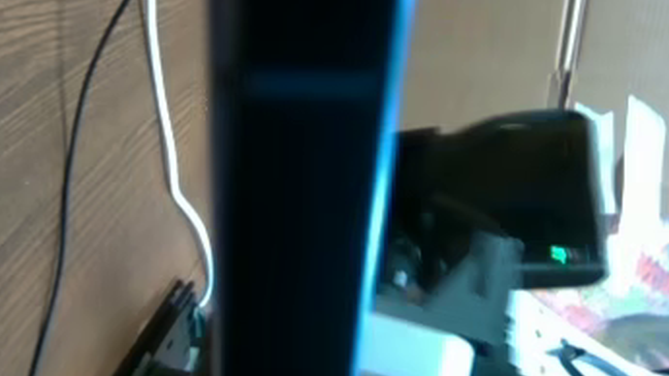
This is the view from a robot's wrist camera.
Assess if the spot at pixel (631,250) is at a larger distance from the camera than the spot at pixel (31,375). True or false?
true
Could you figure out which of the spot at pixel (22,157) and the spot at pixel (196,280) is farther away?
spot at pixel (196,280)
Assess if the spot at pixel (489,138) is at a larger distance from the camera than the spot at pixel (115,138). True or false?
false
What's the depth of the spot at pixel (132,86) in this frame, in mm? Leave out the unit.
553
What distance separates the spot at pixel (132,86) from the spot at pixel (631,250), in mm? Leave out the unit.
836
